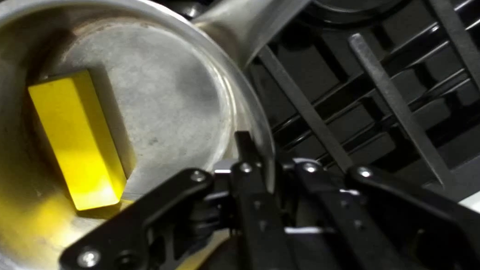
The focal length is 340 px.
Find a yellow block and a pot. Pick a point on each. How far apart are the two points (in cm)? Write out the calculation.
Yellow block: at (64, 97), depth ≈ 19.6 cm
Pot: at (161, 61), depth ≈ 21.1 cm
Offset across the image ≈ 6.0 cm
Depth offset = 21.1 - 19.6 = 1.5 cm
Total distance = sqrt(offset across the image^2 + depth offset^2) = sqrt(6.0^2 + 1.5^2) = 6.2 cm
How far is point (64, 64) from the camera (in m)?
0.215
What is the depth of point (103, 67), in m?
0.214
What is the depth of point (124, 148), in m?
0.230
